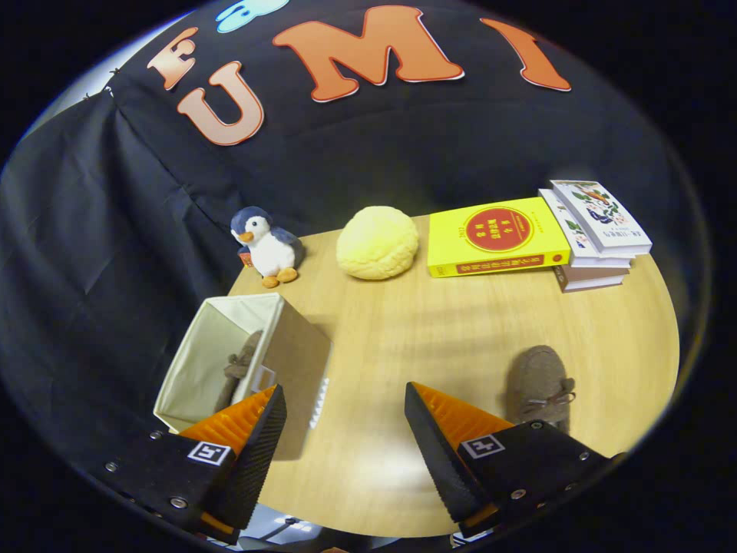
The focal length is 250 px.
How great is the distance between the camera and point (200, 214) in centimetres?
79.9

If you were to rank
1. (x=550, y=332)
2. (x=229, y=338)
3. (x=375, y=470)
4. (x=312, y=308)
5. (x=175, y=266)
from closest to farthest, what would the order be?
(x=375, y=470), (x=550, y=332), (x=229, y=338), (x=312, y=308), (x=175, y=266)

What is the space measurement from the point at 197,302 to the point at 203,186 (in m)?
0.526

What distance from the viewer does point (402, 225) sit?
454 mm

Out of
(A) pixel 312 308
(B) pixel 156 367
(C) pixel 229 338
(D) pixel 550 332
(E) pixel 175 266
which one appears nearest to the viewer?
(D) pixel 550 332

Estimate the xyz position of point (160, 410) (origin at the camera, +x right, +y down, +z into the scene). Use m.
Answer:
(-0.312, 0.235, 0.229)

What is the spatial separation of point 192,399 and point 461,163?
77.3 centimetres

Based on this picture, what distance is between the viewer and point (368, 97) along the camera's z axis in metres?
0.422

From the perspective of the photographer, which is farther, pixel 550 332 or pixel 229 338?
pixel 229 338

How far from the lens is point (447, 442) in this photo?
7.6cm

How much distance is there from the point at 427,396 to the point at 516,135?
0.601 m

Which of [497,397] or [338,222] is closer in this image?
[497,397]

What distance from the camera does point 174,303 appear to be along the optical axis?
2.399 ft

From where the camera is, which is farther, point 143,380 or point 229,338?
point 143,380

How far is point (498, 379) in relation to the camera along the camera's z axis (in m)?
0.302

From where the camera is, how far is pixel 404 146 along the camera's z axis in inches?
20.27

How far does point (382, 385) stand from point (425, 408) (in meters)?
0.273

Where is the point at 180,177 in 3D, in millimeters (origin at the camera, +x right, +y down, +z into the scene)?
(-707, -455, 701)

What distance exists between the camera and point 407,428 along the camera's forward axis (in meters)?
0.293

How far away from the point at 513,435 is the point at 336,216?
75.7cm

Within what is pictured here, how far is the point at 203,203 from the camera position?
78.6 centimetres

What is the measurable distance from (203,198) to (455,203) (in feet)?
2.880

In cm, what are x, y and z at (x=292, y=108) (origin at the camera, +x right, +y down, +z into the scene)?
(-17.0, -48.1, 47.0)
